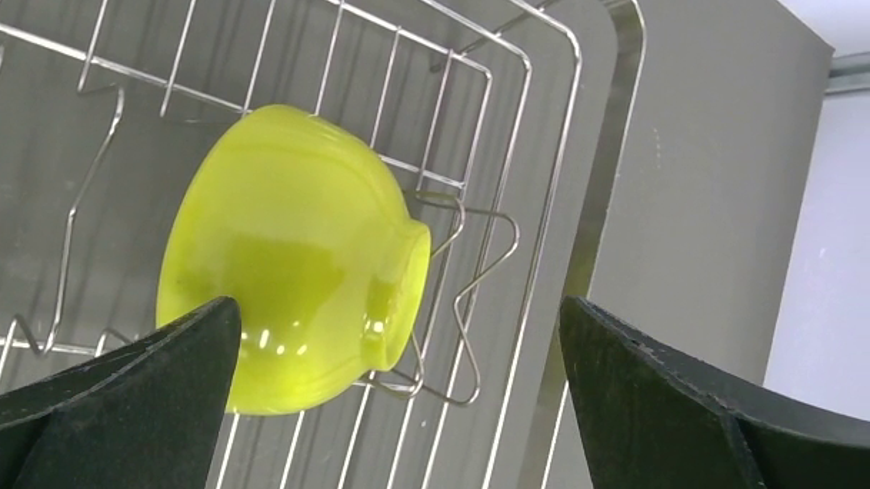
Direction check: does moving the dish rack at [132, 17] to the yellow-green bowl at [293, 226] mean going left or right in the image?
right
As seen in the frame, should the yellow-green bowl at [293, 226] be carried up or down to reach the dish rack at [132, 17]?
up
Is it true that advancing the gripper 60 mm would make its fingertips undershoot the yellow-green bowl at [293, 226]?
nope
